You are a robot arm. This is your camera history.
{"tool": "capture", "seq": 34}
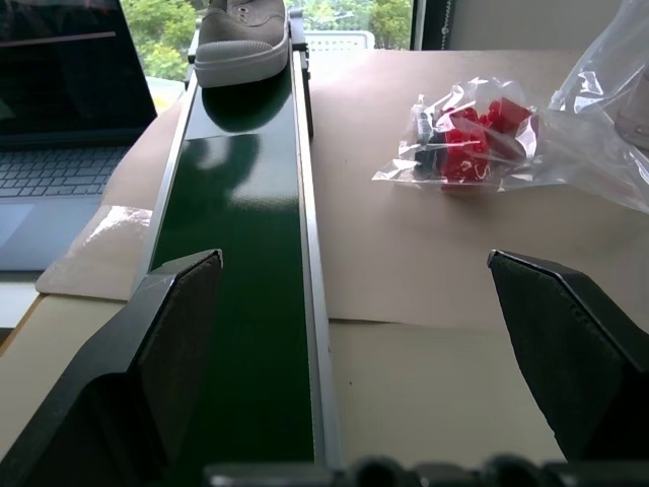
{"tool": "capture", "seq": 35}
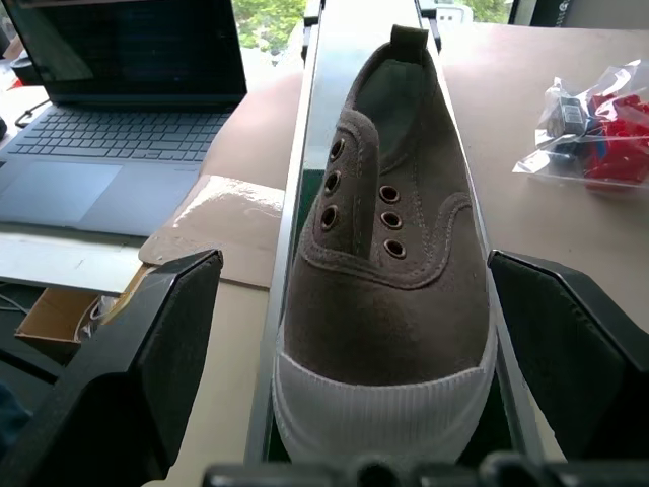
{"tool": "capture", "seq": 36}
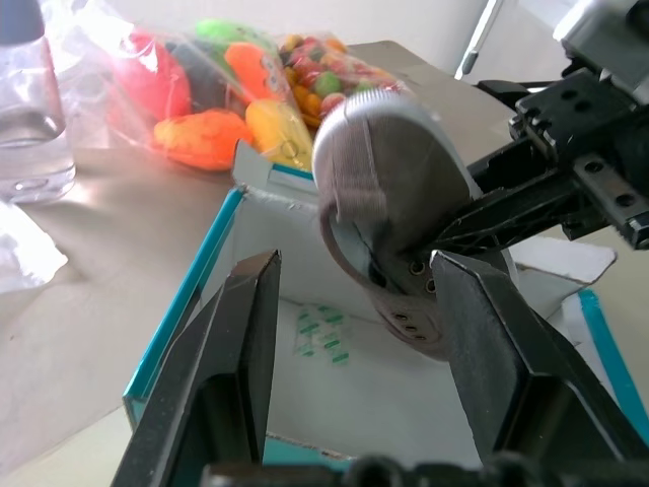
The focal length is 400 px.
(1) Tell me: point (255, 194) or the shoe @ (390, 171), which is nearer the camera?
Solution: shoe @ (390, 171)
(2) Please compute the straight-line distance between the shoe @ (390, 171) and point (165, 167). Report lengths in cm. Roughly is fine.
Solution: 24
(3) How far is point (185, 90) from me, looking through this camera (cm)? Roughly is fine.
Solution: 32
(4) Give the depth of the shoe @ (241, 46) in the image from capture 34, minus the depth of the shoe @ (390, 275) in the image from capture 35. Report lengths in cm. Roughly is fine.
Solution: 21
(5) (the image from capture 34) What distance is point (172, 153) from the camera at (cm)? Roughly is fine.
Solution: 27
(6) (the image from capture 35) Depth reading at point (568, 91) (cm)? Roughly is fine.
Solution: 33
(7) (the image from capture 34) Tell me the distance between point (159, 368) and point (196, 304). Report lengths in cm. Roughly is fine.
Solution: 2
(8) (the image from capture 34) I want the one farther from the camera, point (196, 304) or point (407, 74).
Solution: point (407, 74)
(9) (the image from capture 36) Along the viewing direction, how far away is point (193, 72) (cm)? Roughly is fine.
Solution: 33
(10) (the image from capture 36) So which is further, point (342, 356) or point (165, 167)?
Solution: point (165, 167)
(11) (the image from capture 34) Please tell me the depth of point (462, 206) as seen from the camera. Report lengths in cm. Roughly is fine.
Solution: 31
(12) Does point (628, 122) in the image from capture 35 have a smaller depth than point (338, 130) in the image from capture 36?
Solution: No.
